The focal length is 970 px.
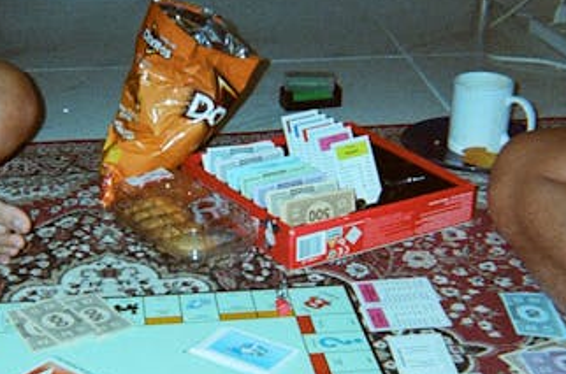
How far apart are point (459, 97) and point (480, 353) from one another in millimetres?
612

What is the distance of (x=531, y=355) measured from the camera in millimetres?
1225

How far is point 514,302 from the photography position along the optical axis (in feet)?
4.39

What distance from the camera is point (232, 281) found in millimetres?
1354

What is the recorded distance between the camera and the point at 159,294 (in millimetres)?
1330

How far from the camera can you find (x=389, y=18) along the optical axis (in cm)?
258

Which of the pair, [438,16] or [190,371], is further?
[438,16]

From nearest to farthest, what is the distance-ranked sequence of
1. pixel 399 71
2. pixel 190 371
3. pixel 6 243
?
pixel 190 371, pixel 6 243, pixel 399 71

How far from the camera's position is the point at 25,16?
2563 mm

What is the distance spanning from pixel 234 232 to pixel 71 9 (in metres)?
1.38

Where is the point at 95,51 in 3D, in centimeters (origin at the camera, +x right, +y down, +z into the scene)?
(-45, -32, 232)

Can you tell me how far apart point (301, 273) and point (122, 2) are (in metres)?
1.52

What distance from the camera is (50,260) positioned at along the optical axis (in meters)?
1.42

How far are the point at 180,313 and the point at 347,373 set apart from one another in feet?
0.79

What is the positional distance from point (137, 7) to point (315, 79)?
2.75ft

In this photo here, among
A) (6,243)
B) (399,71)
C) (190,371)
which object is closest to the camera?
(190,371)

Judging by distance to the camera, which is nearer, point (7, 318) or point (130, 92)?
point (7, 318)

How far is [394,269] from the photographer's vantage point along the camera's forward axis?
4.65 feet

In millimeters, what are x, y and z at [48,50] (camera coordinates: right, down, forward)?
(-570, -332, 2331)

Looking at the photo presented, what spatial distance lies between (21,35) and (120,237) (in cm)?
112

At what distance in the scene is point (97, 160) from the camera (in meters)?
1.76

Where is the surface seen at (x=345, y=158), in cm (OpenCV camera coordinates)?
(9, -4, 148)

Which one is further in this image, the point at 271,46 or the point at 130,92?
the point at 271,46
